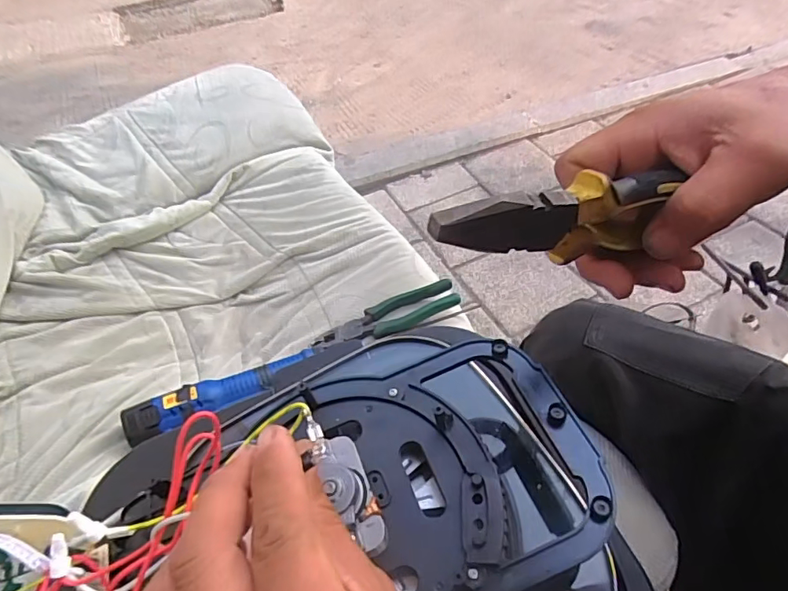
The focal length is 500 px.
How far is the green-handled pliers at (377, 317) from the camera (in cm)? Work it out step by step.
Edge pixels: (311, 347), (457, 292)
True span across the line of sight ≈ 20.6 cm
Span in the image = √((457 - 311)² + (347 - 292)²) = 156 px
Distance = focal length × true span / span in the image = 500 × 20.6 / 156 = 66.0 cm
